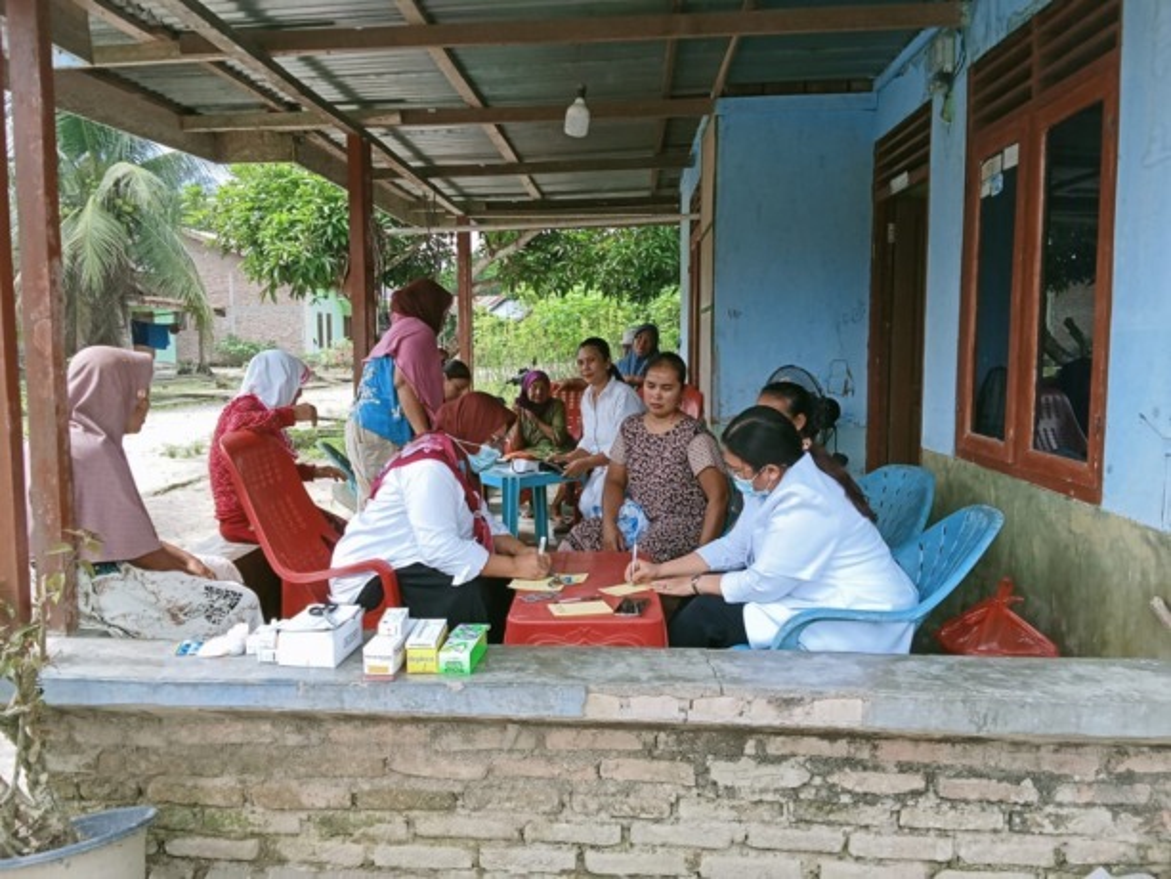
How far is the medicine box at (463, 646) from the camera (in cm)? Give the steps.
Edge pixels: (463, 623), (463, 675)
True size ≈ 12.8 cm
Size in the image = 675 − 623 = 52 px
Focal length ≈ 930 px
Distance = focal length × true size / size in the image = 930 × 12.8 / 52 = 228.9 cm
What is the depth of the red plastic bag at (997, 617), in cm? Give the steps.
Edge pixels: (940, 645), (1056, 645)
True size ≈ 34.4 cm
Size in the image = 1056 − 940 = 116 px
Distance = focal length × true size / size in the image = 930 × 34.4 / 116 = 275.8 cm
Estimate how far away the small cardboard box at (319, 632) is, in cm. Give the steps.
Edge pixels: (276, 636), (364, 636)
True size ≈ 22.0 cm
Size in the image = 364 − 276 = 88 px
Distance = focal length × true size / size in the image = 930 × 22.0 / 88 = 232.5 cm
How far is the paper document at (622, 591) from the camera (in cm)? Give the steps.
Edge pixels: (601, 593), (651, 585)
True size ≈ 15.4 cm
Size in the image = √((651 − 601)² + (593 − 585)²) = 51 px
Distance = focal length × true size / size in the image = 930 × 15.4 / 51 = 280.8 cm
